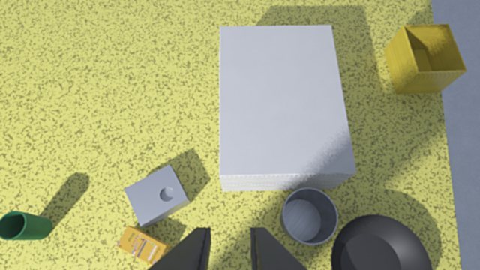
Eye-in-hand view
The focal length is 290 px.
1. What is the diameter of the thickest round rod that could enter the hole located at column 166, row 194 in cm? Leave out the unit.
1.9
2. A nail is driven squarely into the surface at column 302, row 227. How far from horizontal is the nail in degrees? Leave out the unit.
90
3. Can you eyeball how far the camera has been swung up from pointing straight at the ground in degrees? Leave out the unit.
21
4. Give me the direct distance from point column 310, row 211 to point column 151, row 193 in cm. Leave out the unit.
21.7
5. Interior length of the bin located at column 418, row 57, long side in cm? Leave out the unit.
8.3
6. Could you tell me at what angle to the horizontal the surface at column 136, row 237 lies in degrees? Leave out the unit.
0
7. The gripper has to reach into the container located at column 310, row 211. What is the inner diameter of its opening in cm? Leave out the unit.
6.3
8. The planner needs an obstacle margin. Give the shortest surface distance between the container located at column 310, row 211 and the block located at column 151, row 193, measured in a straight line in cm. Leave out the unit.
12.1
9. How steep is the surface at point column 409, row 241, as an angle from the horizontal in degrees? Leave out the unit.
58
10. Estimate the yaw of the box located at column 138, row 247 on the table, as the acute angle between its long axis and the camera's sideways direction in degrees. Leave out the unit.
25
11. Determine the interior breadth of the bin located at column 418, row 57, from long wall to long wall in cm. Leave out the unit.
7.0
